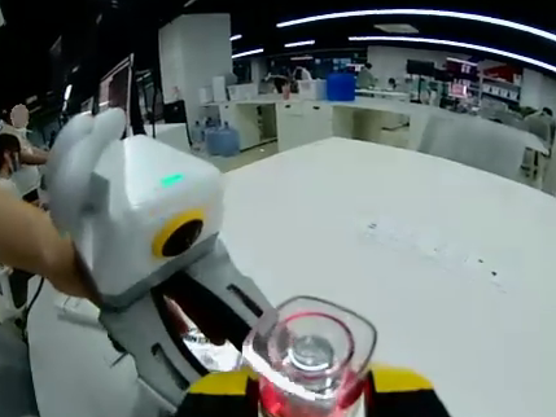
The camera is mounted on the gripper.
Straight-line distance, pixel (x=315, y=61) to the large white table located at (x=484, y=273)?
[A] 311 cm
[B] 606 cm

B

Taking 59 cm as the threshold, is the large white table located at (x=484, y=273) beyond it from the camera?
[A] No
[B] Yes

A

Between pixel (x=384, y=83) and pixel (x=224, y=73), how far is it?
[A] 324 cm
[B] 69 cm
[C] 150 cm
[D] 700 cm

A

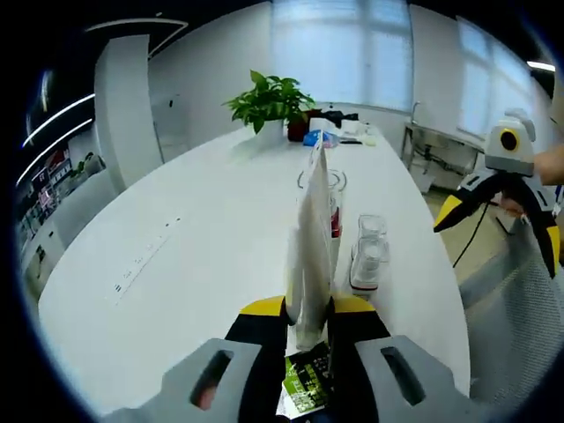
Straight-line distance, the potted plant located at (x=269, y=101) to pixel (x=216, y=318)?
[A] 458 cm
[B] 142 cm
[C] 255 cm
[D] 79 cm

D

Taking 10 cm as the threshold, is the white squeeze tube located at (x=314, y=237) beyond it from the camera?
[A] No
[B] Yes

A

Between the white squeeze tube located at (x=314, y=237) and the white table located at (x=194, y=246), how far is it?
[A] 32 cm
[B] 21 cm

A

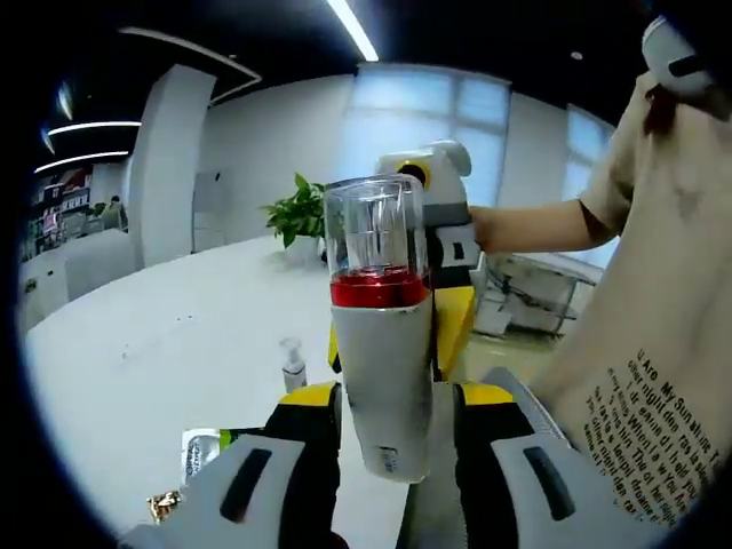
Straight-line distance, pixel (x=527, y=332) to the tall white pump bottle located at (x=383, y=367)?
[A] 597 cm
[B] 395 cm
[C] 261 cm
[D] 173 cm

C

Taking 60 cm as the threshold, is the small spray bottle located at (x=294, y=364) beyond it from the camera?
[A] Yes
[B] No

B

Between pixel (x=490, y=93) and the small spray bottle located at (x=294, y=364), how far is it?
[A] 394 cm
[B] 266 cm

B

